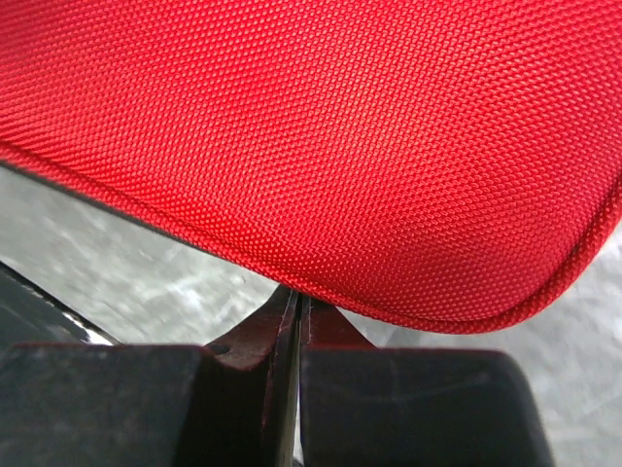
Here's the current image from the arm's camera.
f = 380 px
Which has more distance from the camera: the point at (606, 278) or the point at (436, 34)?
=> point at (606, 278)
Depth reading at the point at (55, 185) (millimetres)? No need to be exact. Just the number.
=> 201
In this picture, how far from the camera is the point at (483, 257) (millimetres)? No need to be exact. Just the number.
=> 108
If I'm looking through this camera, how far away is the point at (346, 58) (millimetres)? No need to be exact. Just the number.
=> 108
The point at (185, 69) — depth (millimetres)? No need to be exact. Just the number.
=> 108
How far away from the viewer does the point at (601, 315) sit (millimetres)? No need to be exact. Just the number.
=> 193
What distance is there between the point at (606, 278) and the point at (601, 315) (millimetres)? No need to be exact. Just the number.
=> 20
Quick check: how far is the point at (346, 58) from the point at (436, 34) (millimetres)? No need to be exact. Just the number.
=> 29
